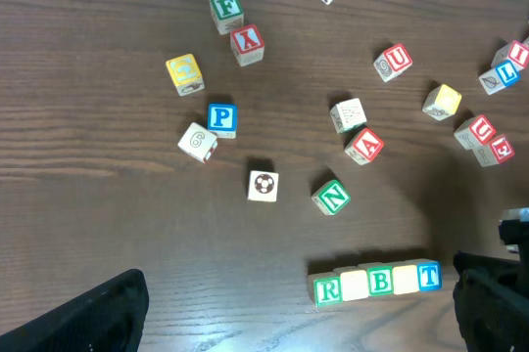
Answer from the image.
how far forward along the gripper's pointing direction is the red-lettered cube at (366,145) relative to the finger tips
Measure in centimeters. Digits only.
27.6
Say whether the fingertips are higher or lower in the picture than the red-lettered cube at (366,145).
lower
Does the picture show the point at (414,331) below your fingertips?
yes
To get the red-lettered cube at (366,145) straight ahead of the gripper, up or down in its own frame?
down
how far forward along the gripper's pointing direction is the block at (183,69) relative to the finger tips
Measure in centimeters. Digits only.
28.4
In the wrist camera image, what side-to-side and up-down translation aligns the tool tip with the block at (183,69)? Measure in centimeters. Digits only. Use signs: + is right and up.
[-12.2, 2.5]
